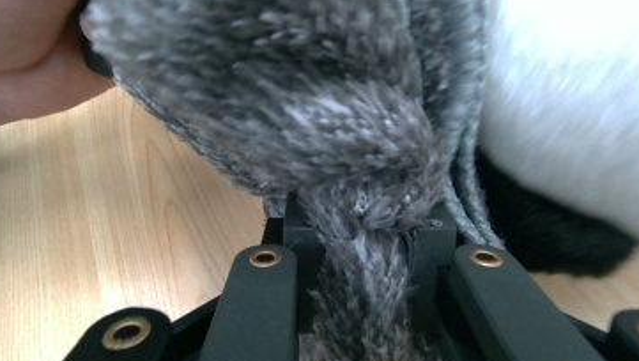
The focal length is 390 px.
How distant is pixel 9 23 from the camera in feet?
0.336

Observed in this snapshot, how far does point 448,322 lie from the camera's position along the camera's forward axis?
74 millimetres

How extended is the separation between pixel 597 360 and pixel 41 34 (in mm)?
146

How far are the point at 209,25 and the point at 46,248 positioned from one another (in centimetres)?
21.0

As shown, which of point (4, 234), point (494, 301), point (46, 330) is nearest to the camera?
point (494, 301)

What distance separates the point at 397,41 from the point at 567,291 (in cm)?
13.6

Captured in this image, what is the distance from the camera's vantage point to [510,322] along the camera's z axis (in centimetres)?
5.6

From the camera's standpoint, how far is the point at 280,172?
0.077m

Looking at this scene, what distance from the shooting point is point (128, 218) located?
0.211 m

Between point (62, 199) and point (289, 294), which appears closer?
point (289, 294)

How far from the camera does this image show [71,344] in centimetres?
18.2

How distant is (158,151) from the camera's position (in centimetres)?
23.1

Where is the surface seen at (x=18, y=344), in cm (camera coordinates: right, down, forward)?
(-14.7, 8.0, 18.8)

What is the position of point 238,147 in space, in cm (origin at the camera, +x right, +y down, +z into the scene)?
(-1.6, -0.6, 7.5)

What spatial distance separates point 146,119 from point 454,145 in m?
0.218

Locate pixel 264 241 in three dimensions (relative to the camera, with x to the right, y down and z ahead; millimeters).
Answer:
(-12, 14, 87)

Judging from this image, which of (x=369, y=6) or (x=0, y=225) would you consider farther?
(x=0, y=225)

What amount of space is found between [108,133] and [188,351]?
0.731 feet

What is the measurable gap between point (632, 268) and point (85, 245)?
0.257 m

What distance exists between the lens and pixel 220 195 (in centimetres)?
20.6

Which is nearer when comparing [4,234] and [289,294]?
[289,294]

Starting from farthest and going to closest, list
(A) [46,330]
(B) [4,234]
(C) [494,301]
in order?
1. (B) [4,234]
2. (A) [46,330]
3. (C) [494,301]

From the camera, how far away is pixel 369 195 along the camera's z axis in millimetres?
76
